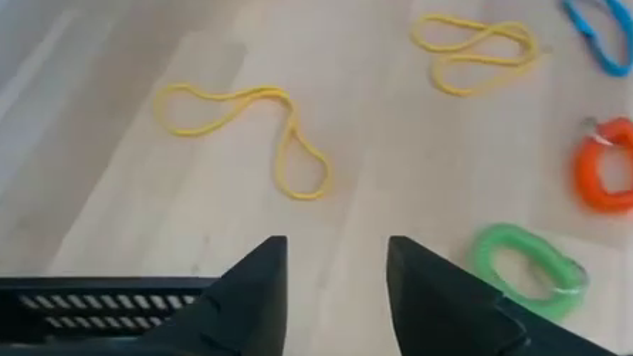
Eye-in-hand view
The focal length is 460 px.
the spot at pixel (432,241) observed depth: 242 mm
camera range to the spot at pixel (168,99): 282 mm
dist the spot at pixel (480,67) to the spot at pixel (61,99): 265 mm
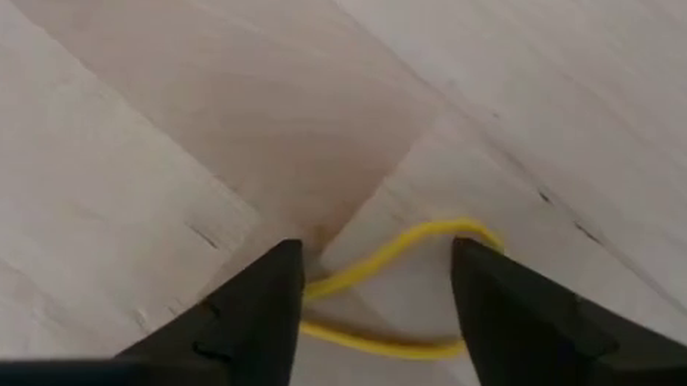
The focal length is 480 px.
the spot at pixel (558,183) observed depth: 105 mm
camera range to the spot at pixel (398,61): 101 mm
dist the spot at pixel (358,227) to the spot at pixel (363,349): 27 mm
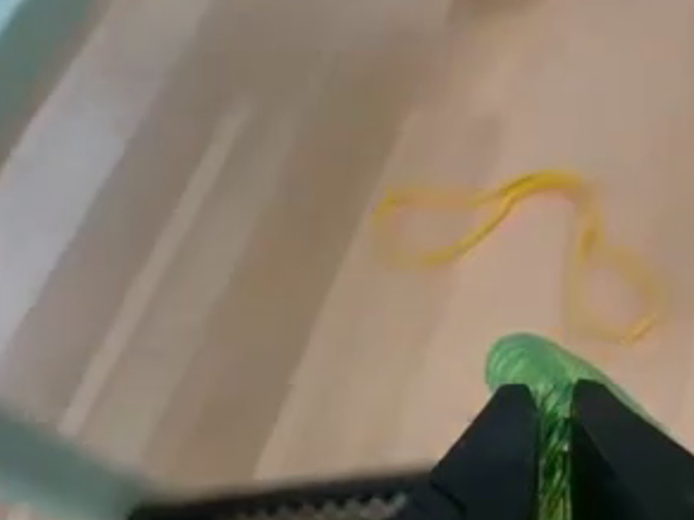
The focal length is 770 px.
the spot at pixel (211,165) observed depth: 373 mm
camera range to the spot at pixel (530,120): 318 mm
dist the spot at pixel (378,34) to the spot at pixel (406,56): 24 mm
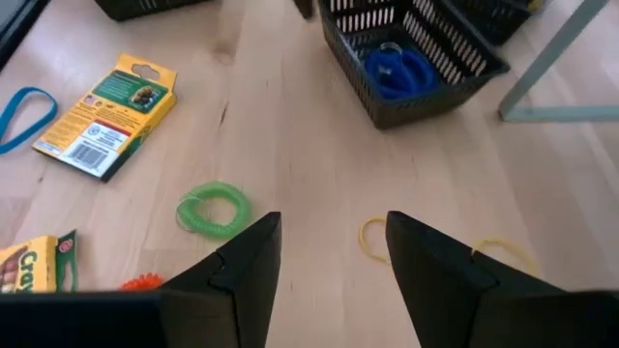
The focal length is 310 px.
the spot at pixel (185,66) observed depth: 316 mm
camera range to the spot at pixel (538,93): 302 mm
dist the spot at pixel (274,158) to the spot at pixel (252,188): 33 mm
